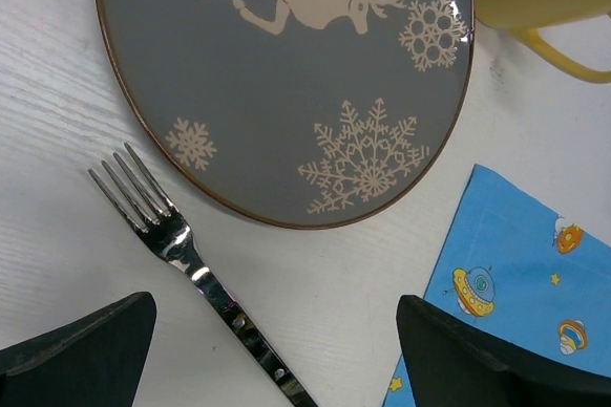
Query: Shifting the gripper to the camera's right: is that moving closer to the yellow cup?
Result: yes
Query: Suppose a robot must pull the yellow cup, not push it, so it lines up with the image centre. Which side of the yellow cup should the gripper hold, left or right?
Result: left
